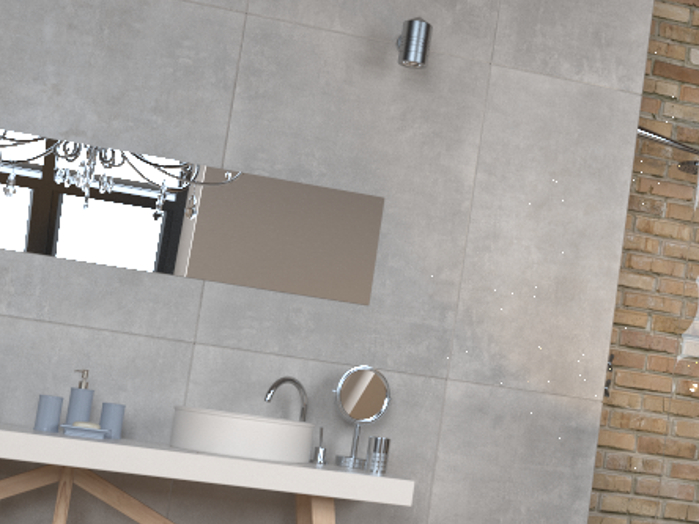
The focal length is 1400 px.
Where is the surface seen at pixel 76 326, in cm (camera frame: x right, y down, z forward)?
(-88, 21, 466)

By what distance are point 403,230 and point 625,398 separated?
121cm

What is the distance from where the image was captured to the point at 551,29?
16.4 ft

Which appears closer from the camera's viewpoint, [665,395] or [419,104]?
[419,104]

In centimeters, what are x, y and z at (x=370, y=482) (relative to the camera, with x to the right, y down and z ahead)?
(6, 66, 419)

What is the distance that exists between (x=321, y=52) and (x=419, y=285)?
2.85 ft

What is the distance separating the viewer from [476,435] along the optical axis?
15.9 feet

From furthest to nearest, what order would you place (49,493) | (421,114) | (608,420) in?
(608,420), (421,114), (49,493)

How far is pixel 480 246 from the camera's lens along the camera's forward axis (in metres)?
4.89

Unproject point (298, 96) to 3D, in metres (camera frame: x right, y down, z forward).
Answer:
(-0.17, -0.56, 4.84)

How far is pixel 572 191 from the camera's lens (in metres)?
4.96

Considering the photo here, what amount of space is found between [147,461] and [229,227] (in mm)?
969

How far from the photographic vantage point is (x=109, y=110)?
473 cm

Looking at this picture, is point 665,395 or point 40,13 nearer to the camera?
point 40,13

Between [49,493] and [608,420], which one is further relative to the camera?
[608,420]

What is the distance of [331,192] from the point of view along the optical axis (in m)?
4.82

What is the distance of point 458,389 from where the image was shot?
15.9 ft

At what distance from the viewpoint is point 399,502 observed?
4201 mm

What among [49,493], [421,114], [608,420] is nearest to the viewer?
[49,493]

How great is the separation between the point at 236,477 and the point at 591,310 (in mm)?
1505

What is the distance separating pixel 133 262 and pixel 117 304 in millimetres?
148

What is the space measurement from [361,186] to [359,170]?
5cm

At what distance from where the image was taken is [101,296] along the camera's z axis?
4677 mm
